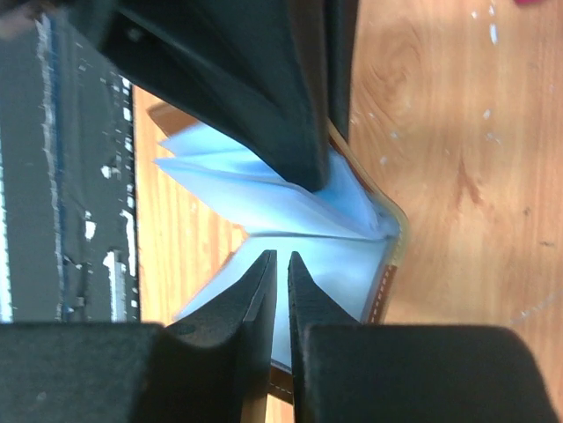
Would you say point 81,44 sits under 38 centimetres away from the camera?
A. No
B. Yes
B
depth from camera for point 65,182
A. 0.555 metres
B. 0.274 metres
B
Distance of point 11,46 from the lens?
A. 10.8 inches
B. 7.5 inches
A
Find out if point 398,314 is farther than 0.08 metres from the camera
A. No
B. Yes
B
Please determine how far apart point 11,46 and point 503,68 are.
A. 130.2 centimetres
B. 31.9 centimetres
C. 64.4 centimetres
B
